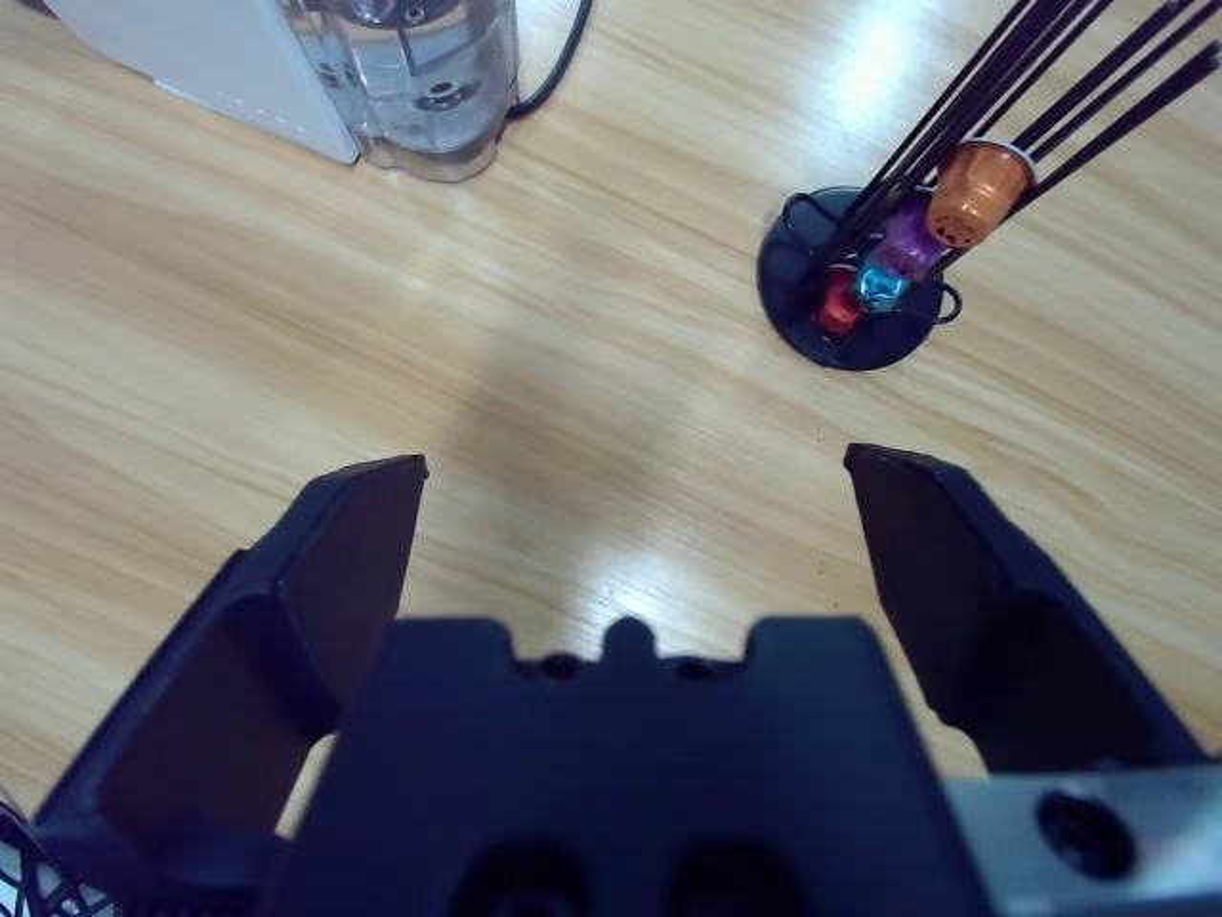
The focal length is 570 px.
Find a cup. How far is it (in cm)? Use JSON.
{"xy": [986, 176], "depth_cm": 19.8}
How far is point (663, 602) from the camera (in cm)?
30.7
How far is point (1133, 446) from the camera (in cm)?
34.4
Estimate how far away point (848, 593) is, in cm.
31.8
